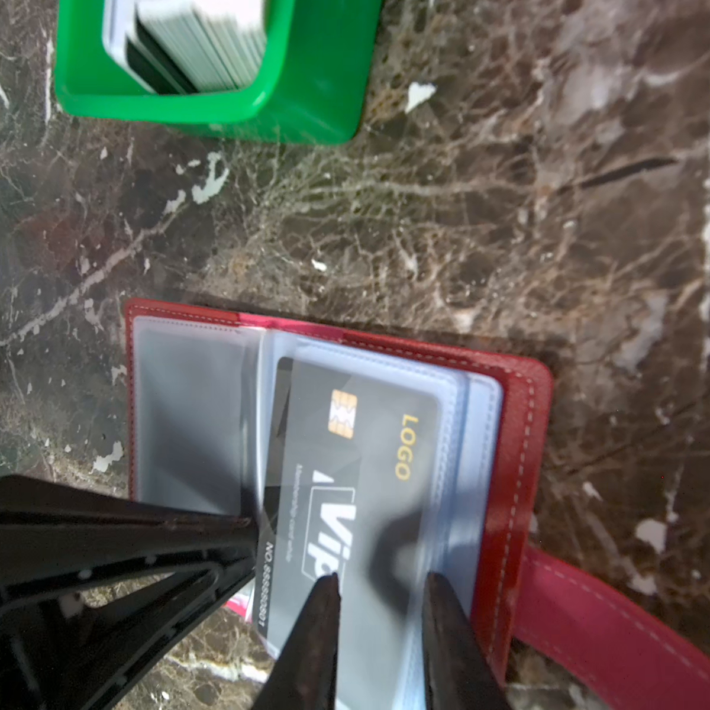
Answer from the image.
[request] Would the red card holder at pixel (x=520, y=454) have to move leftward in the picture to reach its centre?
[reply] Yes.
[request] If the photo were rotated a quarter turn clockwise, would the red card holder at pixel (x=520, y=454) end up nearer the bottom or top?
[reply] Bottom.
